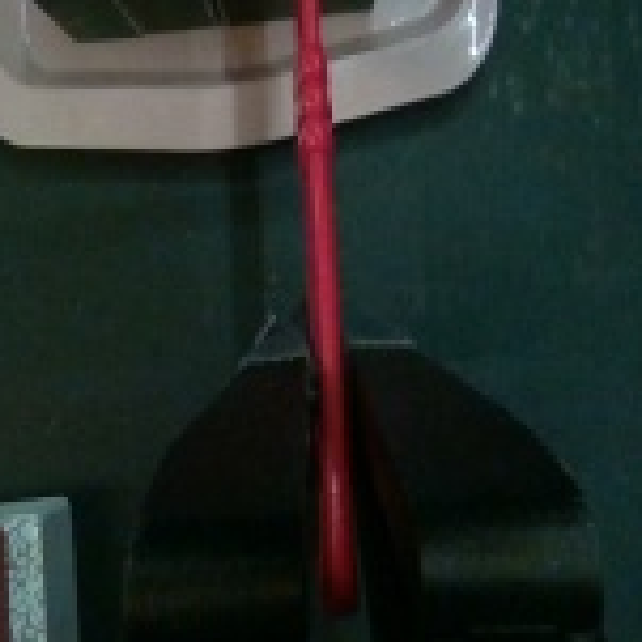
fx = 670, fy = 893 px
the spot at (452, 10) camera distance: 182 millimeters
range to the spot at (316, 312): 115 millimeters
the spot at (53, 491) depth (from camera): 189 millimeters
real distance the spot at (316, 312) to the spot at (452, 10): 99 millimeters
